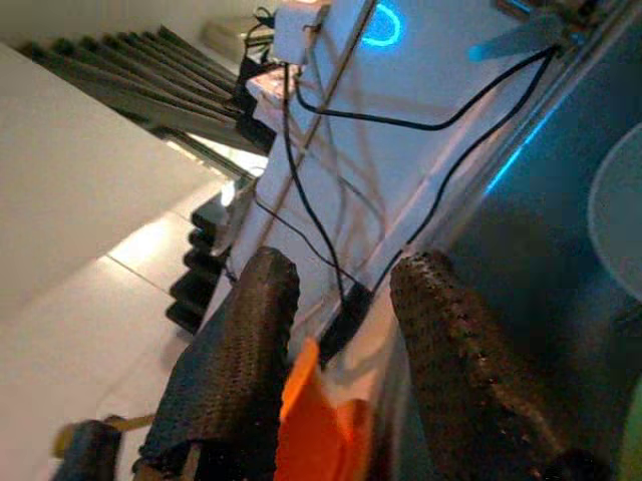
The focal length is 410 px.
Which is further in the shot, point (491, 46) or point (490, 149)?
point (490, 149)

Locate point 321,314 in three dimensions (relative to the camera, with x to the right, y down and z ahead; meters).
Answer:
(0.001, 0.137, 0.693)

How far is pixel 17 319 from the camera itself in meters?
0.90

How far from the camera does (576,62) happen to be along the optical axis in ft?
1.15

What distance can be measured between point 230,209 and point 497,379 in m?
0.56

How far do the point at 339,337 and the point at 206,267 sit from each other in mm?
367

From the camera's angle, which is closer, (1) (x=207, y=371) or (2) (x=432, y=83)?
(1) (x=207, y=371)

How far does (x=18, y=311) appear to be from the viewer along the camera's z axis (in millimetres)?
913

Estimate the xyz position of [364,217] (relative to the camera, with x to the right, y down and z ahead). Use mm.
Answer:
(64, -26, 588)

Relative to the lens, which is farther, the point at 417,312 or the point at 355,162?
the point at 355,162

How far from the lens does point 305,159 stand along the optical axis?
0.56m

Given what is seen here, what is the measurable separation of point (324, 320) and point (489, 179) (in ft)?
1.24

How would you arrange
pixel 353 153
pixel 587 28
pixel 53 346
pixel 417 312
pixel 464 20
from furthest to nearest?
1. pixel 53 346
2. pixel 353 153
3. pixel 464 20
4. pixel 587 28
5. pixel 417 312

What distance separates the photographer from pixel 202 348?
67 mm

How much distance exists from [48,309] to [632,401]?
1.09 meters

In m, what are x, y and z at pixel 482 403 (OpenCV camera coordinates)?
(0.025, 0.026, 0.060)

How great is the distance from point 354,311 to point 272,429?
560 millimetres

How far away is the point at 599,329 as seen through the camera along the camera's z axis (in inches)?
15.13

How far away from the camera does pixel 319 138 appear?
0.54m

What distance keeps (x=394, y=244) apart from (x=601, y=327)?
26.7 centimetres

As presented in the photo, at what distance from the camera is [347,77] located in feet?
1.62

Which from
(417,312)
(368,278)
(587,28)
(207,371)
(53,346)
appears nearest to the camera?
(207,371)

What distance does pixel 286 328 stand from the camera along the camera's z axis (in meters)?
0.07
